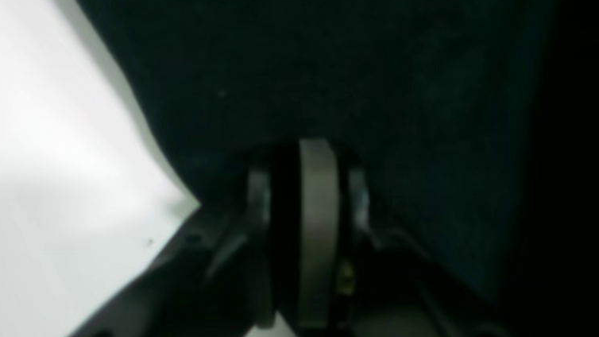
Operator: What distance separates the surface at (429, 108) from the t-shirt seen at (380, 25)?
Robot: 1.1 in
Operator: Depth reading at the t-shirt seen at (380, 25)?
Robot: 5.2 in
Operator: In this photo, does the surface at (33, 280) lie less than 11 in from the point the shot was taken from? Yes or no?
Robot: yes
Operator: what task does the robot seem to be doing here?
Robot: Handling or folding dark fabric
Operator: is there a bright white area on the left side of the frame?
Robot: Yes, a white surface
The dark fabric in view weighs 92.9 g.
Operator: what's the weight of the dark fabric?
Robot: The dark fabric weighs 92.9 g.
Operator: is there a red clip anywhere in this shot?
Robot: No, I don't see a red clip.
